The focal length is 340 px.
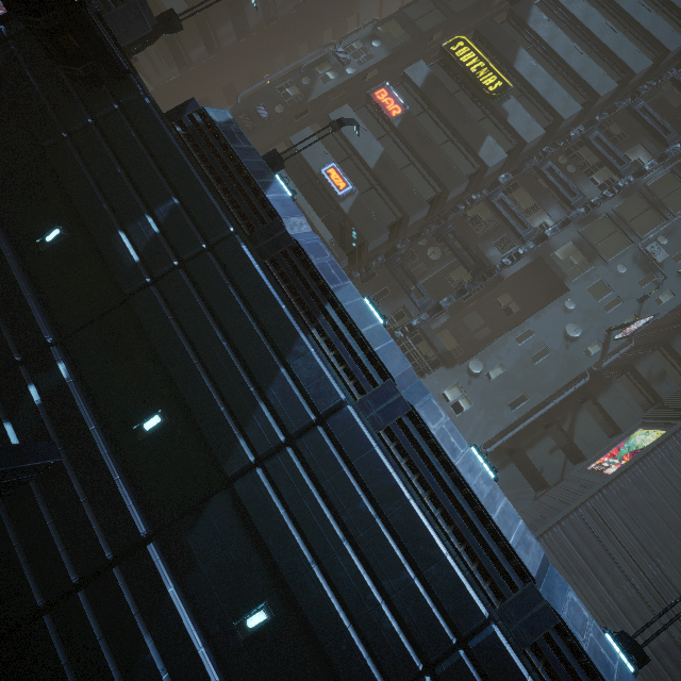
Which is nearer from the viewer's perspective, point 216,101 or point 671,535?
point 671,535

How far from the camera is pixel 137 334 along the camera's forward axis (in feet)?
31.9

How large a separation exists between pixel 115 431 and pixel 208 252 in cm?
554

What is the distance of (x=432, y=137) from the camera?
848 inches

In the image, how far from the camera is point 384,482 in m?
8.52

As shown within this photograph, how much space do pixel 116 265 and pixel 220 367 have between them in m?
4.46

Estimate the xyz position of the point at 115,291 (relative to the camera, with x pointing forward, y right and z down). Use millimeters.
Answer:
(10008, -6615, -1454)

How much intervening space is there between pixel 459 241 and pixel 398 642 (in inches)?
791

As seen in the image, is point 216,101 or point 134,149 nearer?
point 134,149

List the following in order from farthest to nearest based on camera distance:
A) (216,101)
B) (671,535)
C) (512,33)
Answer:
1. (216,101)
2. (512,33)
3. (671,535)

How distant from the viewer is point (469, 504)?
8.95m

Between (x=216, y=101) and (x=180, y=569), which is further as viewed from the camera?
(x=216, y=101)

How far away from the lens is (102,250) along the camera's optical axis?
33.0 feet

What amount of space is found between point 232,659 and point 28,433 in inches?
304

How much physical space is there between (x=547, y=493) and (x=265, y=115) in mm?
30965

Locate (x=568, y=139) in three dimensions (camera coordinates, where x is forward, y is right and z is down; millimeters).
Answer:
(23172, 15532, -13650)

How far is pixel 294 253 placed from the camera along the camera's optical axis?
34.1ft

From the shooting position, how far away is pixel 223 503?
8.74m

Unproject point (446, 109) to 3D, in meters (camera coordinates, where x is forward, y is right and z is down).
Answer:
(21.95, 6.83, -14.92)

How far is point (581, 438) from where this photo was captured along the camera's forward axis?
21.9m

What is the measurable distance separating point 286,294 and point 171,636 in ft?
29.7

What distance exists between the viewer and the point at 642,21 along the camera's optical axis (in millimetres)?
22844

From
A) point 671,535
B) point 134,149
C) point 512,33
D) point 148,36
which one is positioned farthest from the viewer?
point 512,33
